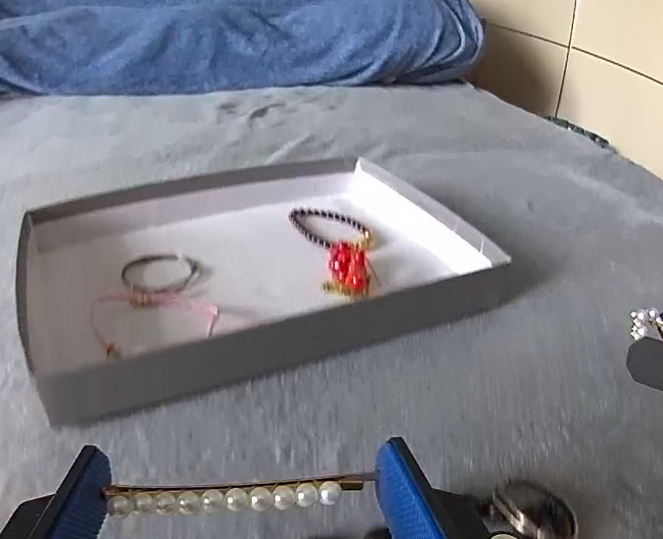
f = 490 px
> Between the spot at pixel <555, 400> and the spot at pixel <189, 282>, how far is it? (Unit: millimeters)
238 millimeters
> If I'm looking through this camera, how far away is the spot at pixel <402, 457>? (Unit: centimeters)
10.6 centimeters
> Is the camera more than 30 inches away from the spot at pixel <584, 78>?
yes
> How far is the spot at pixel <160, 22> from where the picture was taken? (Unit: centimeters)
87.6 centimeters
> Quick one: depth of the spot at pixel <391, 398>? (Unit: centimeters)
24.1 centimeters
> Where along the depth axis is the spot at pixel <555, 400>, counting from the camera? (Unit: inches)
10.0 inches
